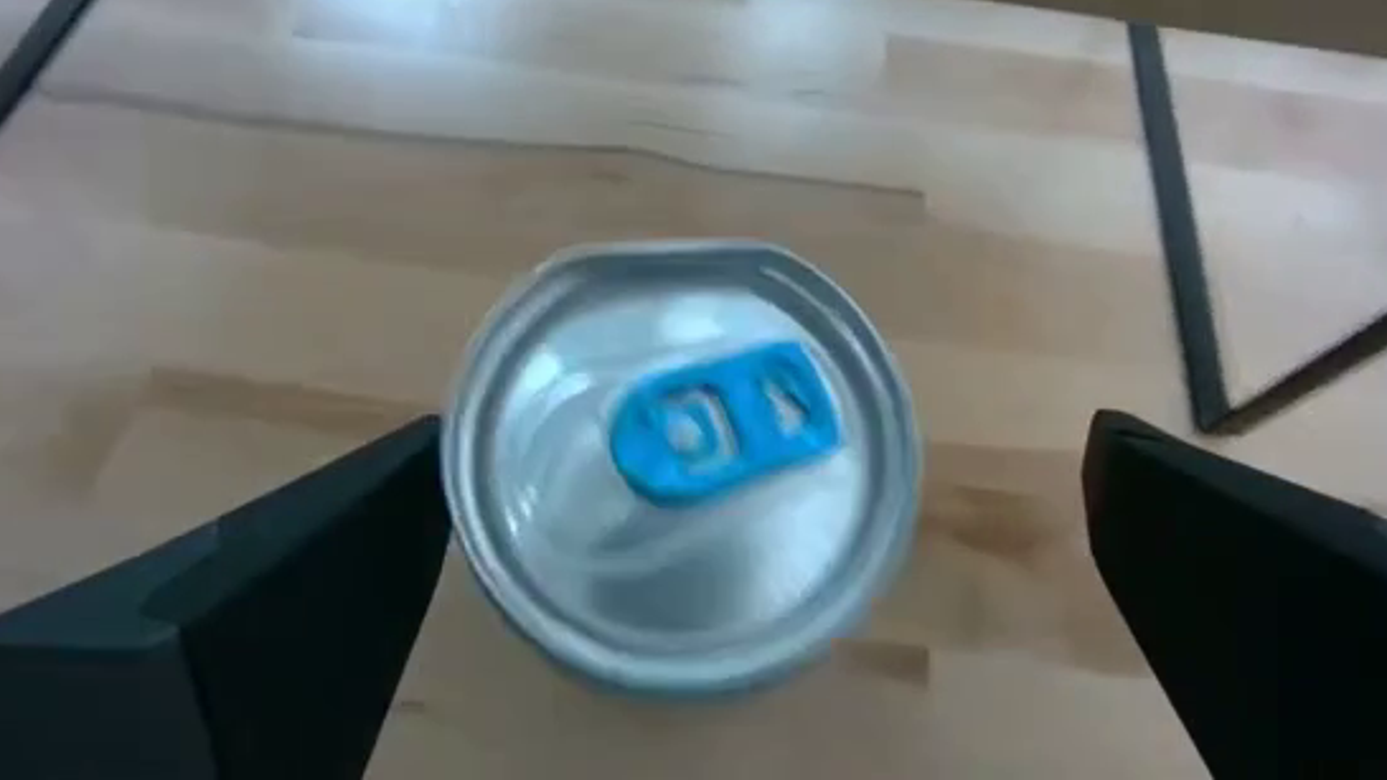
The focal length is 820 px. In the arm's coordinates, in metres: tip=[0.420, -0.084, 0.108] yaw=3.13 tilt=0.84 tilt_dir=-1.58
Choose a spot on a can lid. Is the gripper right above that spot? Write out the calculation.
Can lid: pixel (684, 435)
Where the gripper would land: (781, 458)
Error right in the image ≈ -0.013 m
Error up in the image ≈ 0.001 m
Image right, in the arm's axes = (cos(yaw), sin(yaw)) = (cos(3.13), sin(3.13)) = (-1.000, 0.012)
Image up, in the arm's axes = (-sin(yaw), cos(yaw)) = (-0.012, -1.000)
Move = error right * image right + error up * image up = -0.013 * (-1.000, 0.012) + 0.001 * (-0.012, -1.000) = (0.013, -0.001) m
New position = tip + move = (0.420, -0.084) + (0.013, -0.001) = (0.433, -0.085) m
Length of the move = sqrt(0.013^2 + (-0.001)^2) = 0.013 m
Lined up (within 0.02 m)? 0.013 < 0.02, so yes
